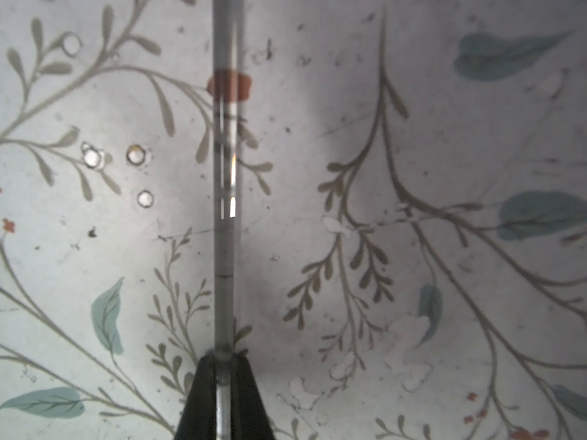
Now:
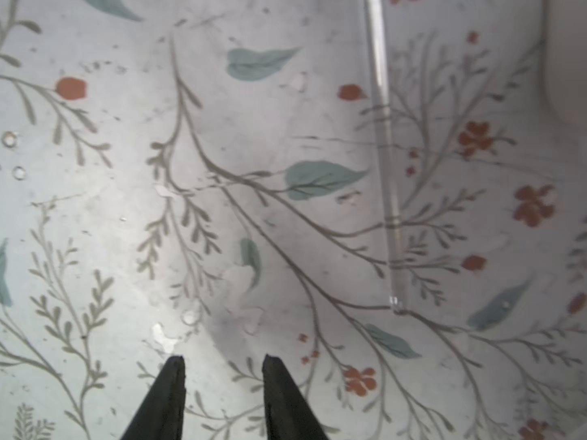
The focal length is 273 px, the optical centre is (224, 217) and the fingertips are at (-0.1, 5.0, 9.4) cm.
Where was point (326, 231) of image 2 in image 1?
[536, 278]
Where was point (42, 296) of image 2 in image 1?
[161, 344]
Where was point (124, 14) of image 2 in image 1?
out of view
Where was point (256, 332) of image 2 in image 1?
[416, 389]
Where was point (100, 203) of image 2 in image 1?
[247, 238]
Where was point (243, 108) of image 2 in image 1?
[466, 119]
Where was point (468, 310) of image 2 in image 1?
out of view
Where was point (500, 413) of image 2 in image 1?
out of view
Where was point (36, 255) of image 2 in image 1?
[158, 298]
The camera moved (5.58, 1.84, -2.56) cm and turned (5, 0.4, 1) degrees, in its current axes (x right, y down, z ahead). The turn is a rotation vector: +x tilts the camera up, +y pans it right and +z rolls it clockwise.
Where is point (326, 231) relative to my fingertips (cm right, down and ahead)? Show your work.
Same point in image 1: (536, 278)
Lens distortion: small
Without the rotation = (536, 278) rotated by (-5, -0.4, -1) degrees = (540, 297)
Shift in x = 540 - 326 = 214 px
Pixels from centre = 540 - 224 = 316 px
Depth = (focal length * move right - pixels from centre * move ahead) / shift = (273 * 5.58 - 316 * (-2.56)) / 214 = (1523.34 - (-808.96)) / 214 = 2332.3 / 214 = 10.9 cm
Right of the camera = (x - centre x) * depth / focal length = (326 - 224) * 10.9 / 273 = 4.1 cm
Down from the camera = (y - centre y) * depth / focal length = (231 - 217) * 10.9 / 273 = 0.6 cm
From the fingertips = (right, down, depth) - fingertips = (4.1, 0.6, 10.9) - (-0.1, 5.0, 9.4) = (4.2, -4.4, 1.5) cm
Between the fingers? no
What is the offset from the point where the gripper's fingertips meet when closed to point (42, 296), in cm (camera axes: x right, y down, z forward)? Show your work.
Same point in image 1: (161, 344)
Lens distortion: small
Without the rotation = (161, 344) rotated by (-5, -0.4, -1) degrees = (159, 376)
Shift in x = 159 - 42 = 117 px
Pixels from centre = 159 - 224 = -65 px
Depth = (focal length * move right - pixels from centre * move ahead) / shift = (273 * 5.58 - (-65) * (-2.56)) / 117 = (1523.34 - 166.4) / 117 = 1356.94 / 117 = 11.6 cm
Right of the camera ~ -7.8 cm
Down from the camera ~ 3.1 cm
From the fingertips = (right, down, depth) - fingertips = (-7.8, 3.1, 11.6) - (-0.1, 5.0, 9.4) = (-7.7, -1.9, 2.2) cm
Between the fingers? no
